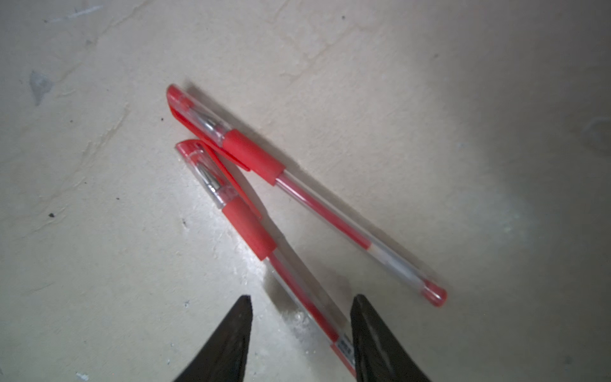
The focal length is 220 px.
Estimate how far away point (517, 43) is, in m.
0.084
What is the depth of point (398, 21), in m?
0.090
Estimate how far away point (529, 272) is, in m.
0.089
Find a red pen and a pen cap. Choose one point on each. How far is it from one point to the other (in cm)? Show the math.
Red pen: at (217, 134), depth ≈ 9.9 cm
Pen cap: at (207, 171), depth ≈ 10.4 cm
Offset across the image ≈ 1.7 cm
Depth offset = 10.4 - 9.9 = 0.5 cm
Distance = √(offset across the image² + depth offset²) = √(1.7² + 0.5²) = 1.8 cm
